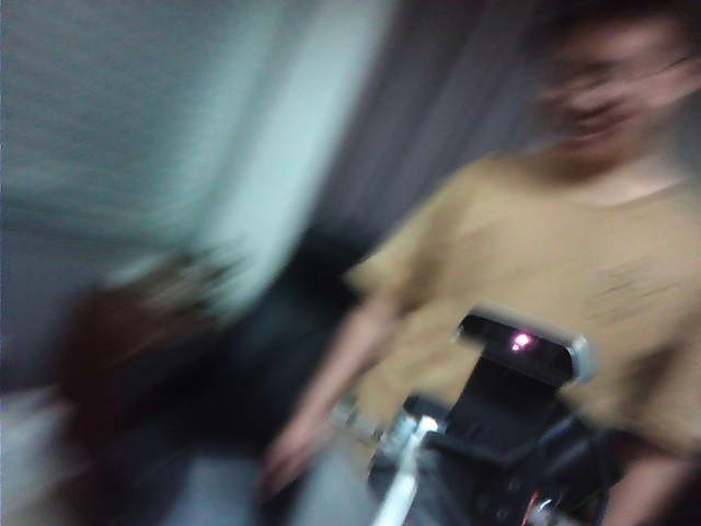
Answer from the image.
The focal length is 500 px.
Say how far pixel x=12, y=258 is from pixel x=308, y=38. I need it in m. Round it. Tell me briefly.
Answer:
The straight-line distance between pixel x=12, y=258 and pixel x=308, y=38 is 1.2 m.
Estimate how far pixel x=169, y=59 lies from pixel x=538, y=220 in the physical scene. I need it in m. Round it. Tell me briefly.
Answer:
Pixel x=538, y=220 and pixel x=169, y=59 are 1.3 m apart.
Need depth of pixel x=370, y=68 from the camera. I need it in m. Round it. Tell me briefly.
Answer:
Pixel x=370, y=68 lies at roughly 1.6 m from the camera.
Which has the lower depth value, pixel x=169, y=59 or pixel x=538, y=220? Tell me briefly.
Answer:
Comparing pixel x=169, y=59 and pixel x=538, y=220, the smaller distance from the camera belongs to pixel x=538, y=220.
